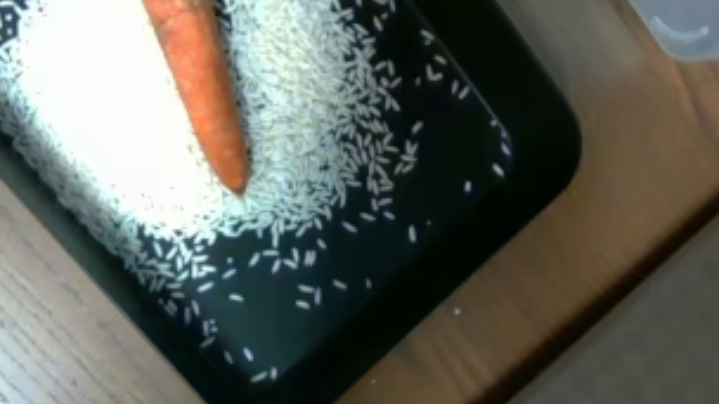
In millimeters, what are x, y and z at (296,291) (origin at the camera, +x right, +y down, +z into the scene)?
(-27, 38, 323)

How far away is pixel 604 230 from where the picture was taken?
370 millimetres

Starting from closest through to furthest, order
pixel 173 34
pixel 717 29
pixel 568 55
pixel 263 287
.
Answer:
pixel 173 34, pixel 263 287, pixel 717 29, pixel 568 55

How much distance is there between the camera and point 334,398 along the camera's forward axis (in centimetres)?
30.5

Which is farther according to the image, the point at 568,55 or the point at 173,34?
the point at 568,55

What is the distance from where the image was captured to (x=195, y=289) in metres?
0.311

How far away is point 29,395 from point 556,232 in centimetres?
24.1

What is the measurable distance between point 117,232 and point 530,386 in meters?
0.196

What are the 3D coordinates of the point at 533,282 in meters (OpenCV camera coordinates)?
(0.080, 0.038, 0.359)

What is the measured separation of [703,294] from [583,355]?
7.3cm

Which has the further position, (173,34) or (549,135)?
(549,135)

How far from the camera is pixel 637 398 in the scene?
1.220ft

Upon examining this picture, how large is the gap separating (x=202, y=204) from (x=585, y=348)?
189 mm

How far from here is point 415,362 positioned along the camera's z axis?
34.1cm

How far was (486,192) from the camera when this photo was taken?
13.75 inches

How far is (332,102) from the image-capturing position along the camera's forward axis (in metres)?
0.329

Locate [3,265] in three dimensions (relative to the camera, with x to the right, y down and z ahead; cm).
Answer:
(-13.9, 2.5, 29.2)

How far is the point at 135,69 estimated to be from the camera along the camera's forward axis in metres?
0.304

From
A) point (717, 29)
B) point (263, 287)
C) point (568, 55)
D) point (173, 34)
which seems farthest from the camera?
point (568, 55)

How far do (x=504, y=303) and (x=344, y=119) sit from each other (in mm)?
112

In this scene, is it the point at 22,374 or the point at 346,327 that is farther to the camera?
the point at 346,327

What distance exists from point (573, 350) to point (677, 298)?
0.205ft

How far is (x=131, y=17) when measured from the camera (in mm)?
304
